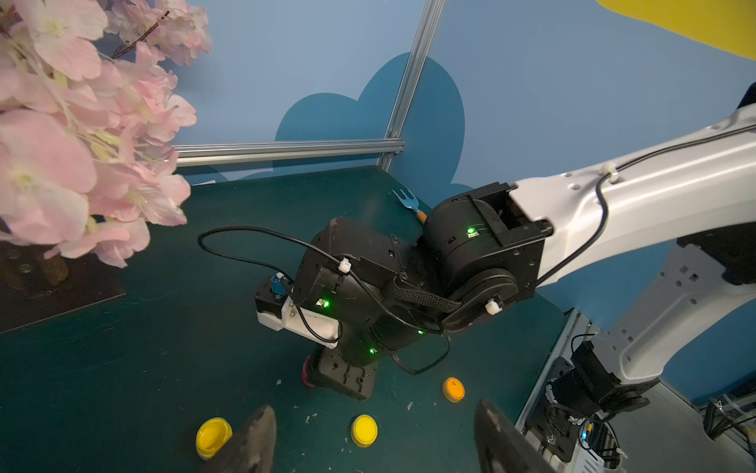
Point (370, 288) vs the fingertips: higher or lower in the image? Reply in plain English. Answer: In the image, point (370, 288) appears higher than the fingertips.
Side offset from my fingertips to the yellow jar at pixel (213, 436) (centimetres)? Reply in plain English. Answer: The left/right gap between the gripper fingers and the yellow jar at pixel (213, 436) measures 16.8 centimetres left.
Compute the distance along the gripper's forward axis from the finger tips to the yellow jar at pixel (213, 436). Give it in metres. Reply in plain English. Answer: Measured along the approach axis, the fingertips are short of the yellow jar at pixel (213, 436) by 0.107 metres.
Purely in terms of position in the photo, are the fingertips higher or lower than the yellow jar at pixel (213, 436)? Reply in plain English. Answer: The fingertips are higher in the photo.
